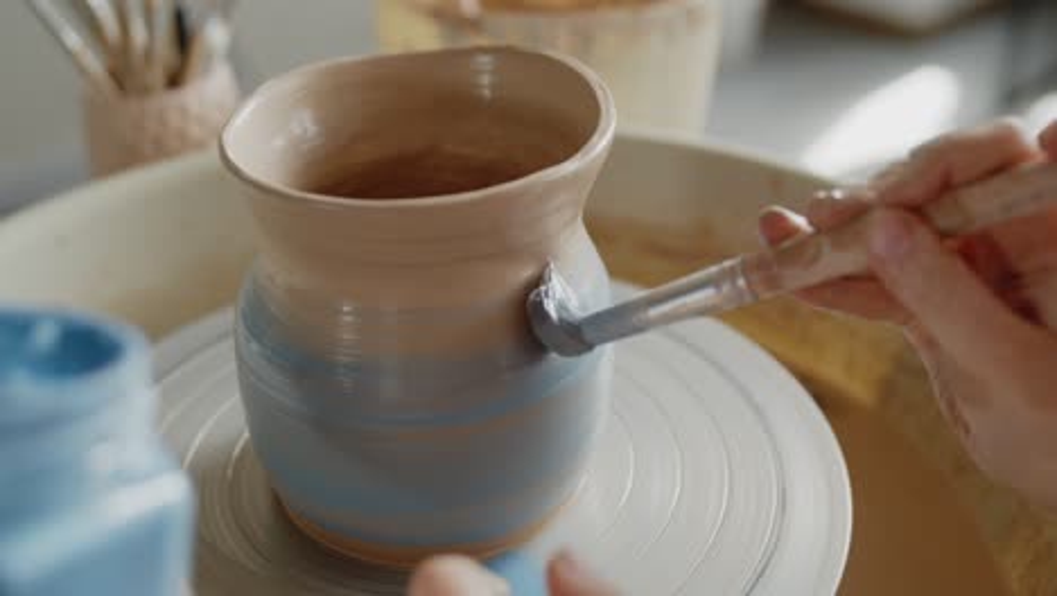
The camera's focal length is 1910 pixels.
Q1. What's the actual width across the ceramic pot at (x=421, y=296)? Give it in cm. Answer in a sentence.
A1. The physical width of the ceramic pot at (x=421, y=296) comes out to 12.1 centimetres.

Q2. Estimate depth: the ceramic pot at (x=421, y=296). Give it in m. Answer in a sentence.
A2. The ceramic pot at (x=421, y=296) appears at a camera distance of 0.618 metres.

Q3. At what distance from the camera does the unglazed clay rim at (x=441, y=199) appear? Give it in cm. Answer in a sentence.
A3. The unglazed clay rim at (x=441, y=199) has a depth from the camera of 59.1 centimetres.

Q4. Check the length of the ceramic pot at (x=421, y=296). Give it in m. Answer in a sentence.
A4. The object referred to as the ceramic pot at (x=421, y=296) is roughly 0.171 metres long.

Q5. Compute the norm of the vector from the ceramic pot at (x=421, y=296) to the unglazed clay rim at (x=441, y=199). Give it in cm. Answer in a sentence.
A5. The direct distance between the ceramic pot at (x=421, y=296) and the unglazed clay rim at (x=441, y=199) works out to 4.1 centimetres.

